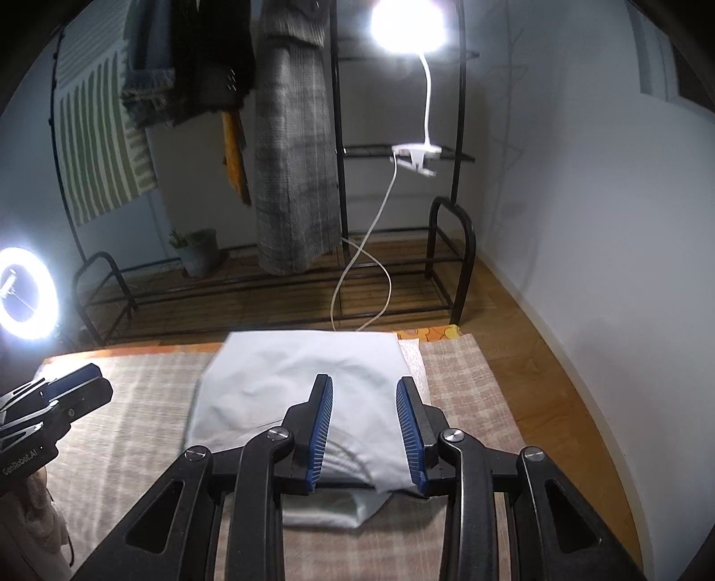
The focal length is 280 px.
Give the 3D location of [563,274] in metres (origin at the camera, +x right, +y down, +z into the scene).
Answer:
(0.674, -0.116, 0.722)

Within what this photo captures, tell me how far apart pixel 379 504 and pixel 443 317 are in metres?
0.79

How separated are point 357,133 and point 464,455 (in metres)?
1.29

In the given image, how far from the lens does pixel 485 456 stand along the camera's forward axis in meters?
0.06

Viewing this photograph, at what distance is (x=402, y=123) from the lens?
40.51 inches

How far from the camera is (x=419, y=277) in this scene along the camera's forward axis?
1.13 meters

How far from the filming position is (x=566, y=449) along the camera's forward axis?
51.6cm

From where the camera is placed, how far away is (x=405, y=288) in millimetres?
1081

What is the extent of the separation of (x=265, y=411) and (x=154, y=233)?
57.66 inches

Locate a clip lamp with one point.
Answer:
(406, 27)

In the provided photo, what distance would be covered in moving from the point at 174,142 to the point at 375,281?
116.9cm

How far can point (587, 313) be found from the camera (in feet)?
2.04

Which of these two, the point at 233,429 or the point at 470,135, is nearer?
the point at 233,429

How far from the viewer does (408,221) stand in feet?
4.53

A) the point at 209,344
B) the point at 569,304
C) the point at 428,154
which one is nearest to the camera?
the point at 209,344

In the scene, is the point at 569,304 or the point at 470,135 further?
the point at 470,135

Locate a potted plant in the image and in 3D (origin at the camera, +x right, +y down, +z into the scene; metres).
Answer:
(196, 250), at (-0.499, -0.182, 0.725)

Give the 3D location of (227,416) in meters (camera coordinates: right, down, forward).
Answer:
(-0.142, 0.116, 0.257)

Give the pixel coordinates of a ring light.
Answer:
(24, 294)

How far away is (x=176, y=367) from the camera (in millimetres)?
387

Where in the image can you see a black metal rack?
(267,286)
